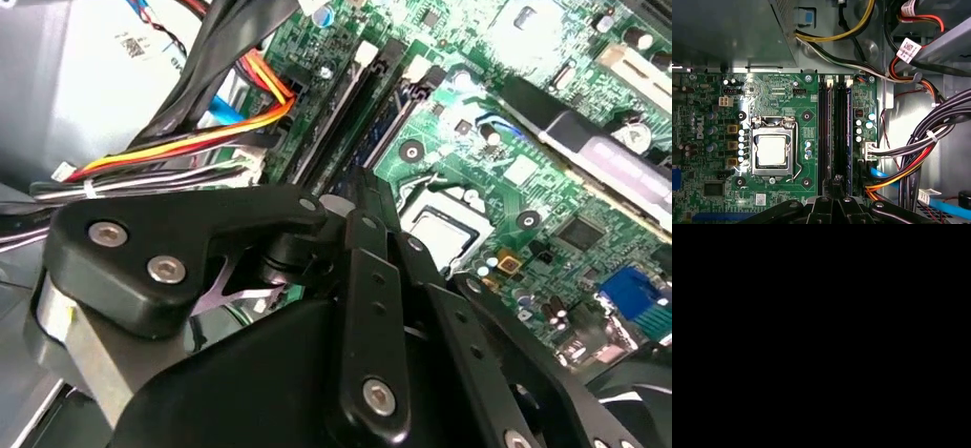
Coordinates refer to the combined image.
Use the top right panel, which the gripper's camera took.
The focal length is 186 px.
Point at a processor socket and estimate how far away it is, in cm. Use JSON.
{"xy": [771, 152], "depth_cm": 20.5}
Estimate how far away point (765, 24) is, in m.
0.120
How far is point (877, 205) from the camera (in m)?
0.097
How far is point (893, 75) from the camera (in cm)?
19.3
